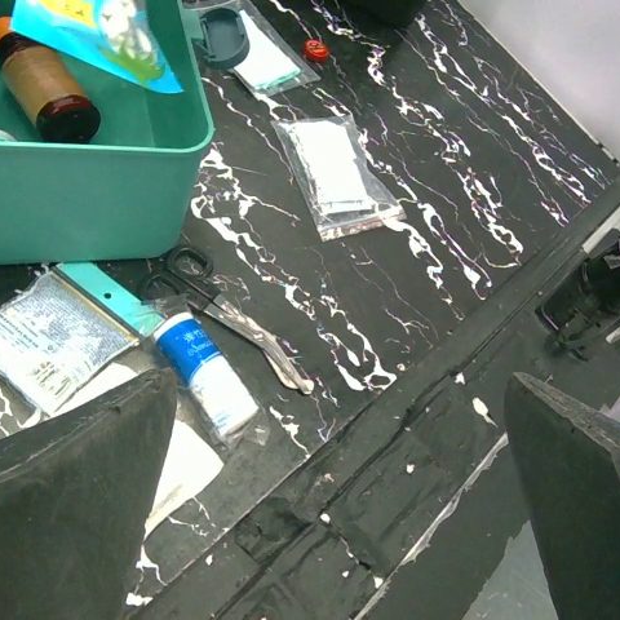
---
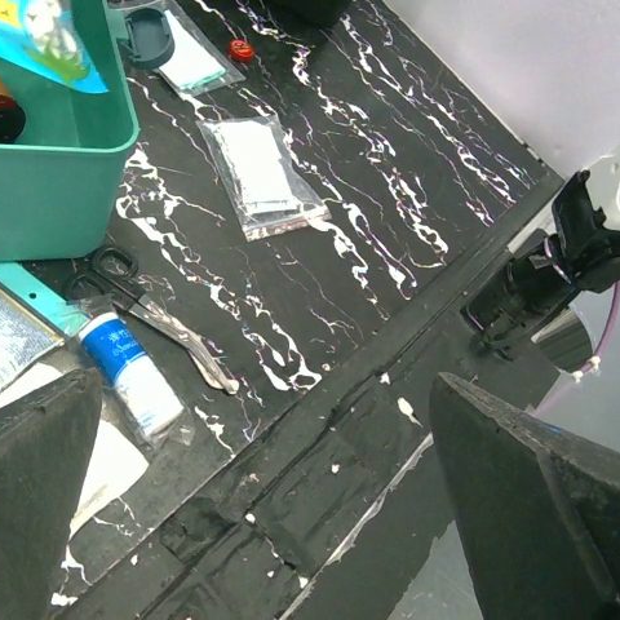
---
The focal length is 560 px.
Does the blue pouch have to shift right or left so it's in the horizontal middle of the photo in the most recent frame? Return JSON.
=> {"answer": "right"}
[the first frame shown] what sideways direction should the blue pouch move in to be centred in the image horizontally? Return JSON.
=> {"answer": "right"}
